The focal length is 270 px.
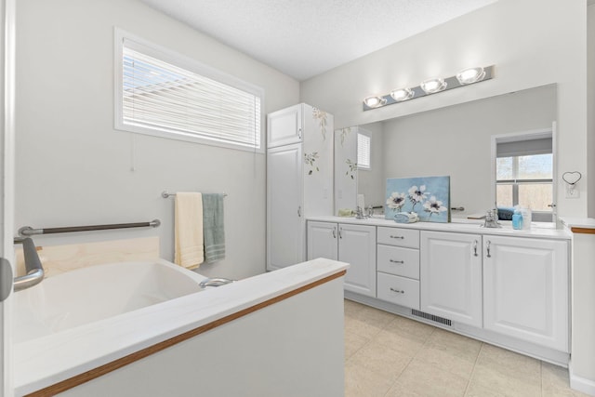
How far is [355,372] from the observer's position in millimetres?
1690

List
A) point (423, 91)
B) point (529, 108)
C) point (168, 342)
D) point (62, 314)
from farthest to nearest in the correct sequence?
point (423, 91)
point (529, 108)
point (62, 314)
point (168, 342)

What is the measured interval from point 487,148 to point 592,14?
1198 mm

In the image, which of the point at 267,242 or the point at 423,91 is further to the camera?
the point at 267,242

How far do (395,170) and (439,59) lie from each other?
1138 mm

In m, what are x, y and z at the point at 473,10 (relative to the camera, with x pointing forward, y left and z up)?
(2.39, -1.58, 1.68)

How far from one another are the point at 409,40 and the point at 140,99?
8.83 ft

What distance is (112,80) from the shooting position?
2.13 meters

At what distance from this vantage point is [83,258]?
1.97 meters

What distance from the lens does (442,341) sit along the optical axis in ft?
6.59

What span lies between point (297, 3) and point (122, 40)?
149 cm

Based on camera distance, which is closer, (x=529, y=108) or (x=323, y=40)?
(x=529, y=108)

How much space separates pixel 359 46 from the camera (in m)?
2.93

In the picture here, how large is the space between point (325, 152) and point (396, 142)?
84cm

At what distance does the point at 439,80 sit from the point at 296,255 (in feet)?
7.60

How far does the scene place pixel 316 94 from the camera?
364cm

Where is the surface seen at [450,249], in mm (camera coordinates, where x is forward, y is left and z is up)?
(2082, -1192, -399)

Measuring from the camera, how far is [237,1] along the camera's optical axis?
2.28 metres

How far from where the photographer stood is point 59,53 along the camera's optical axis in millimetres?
1888

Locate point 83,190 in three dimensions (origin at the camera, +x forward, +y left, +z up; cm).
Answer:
(198, 159, 6)

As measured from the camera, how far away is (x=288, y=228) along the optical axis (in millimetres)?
3162

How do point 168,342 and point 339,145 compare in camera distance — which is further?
point 339,145

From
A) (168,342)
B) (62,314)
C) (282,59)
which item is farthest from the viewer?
(282,59)
